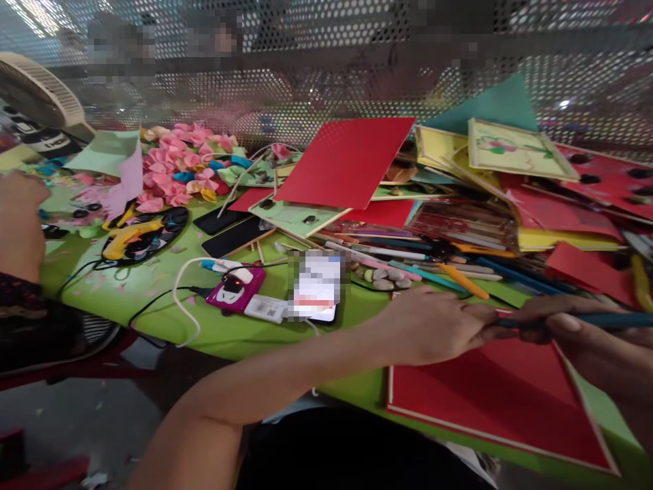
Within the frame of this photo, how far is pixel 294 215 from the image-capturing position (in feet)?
1.276

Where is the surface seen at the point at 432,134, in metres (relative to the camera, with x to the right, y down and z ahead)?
(0.186, -0.261, 0.409)

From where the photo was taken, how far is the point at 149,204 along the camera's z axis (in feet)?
1.566

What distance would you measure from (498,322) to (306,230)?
0.857 feet

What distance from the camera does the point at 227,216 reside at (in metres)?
0.470

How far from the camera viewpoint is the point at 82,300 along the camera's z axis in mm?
329

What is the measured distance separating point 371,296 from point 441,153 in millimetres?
327

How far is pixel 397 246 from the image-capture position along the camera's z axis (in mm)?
393

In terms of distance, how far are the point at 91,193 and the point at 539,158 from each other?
1024 mm

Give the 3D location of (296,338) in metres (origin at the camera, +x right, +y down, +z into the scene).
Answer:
(-0.044, 0.177, 0.303)

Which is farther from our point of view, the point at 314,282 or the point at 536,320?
the point at 314,282

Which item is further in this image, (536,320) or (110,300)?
(110,300)

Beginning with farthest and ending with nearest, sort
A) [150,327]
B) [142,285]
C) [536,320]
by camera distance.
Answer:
1. [142,285]
2. [150,327]
3. [536,320]

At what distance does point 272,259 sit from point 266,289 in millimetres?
75

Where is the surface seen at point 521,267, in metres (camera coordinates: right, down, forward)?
(0.303, 0.048, 0.378)

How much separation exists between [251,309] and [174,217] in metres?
0.369

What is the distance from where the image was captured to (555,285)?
36.2 centimetres

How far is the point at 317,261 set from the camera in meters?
0.375

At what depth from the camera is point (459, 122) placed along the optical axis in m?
0.458

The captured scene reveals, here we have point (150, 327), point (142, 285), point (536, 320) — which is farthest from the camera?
point (142, 285)

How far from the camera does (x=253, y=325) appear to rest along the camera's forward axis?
30.5 centimetres

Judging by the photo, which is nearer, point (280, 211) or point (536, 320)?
point (536, 320)

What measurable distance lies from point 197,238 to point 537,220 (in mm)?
568
